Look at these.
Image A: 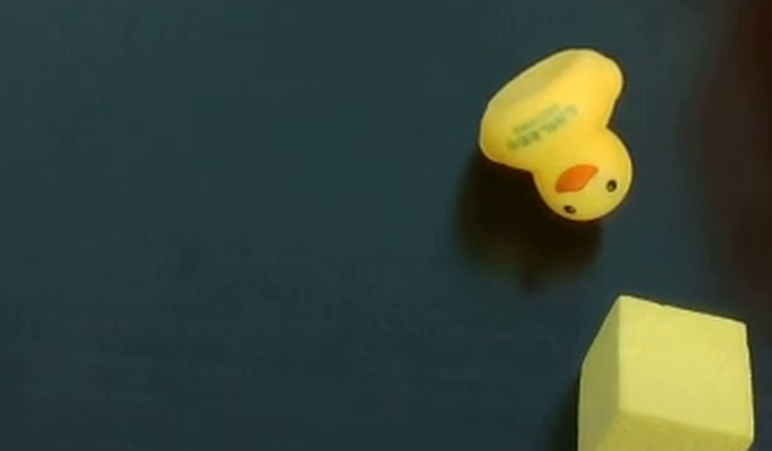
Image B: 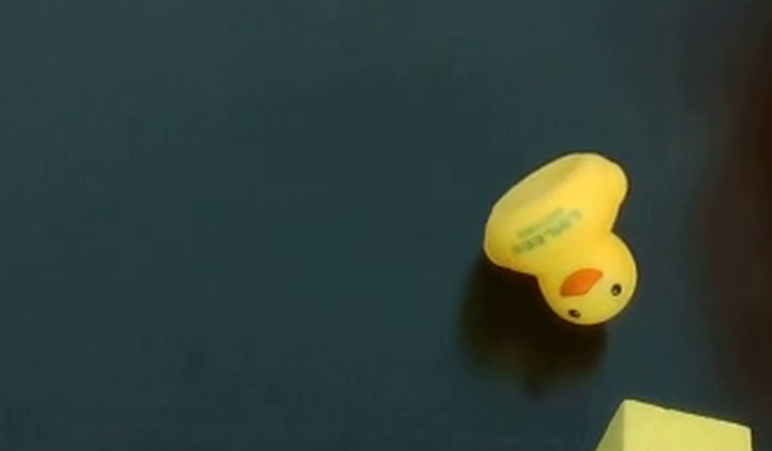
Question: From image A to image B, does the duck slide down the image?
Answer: yes

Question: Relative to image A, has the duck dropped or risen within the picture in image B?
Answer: dropped

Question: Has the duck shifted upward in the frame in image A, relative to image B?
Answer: yes

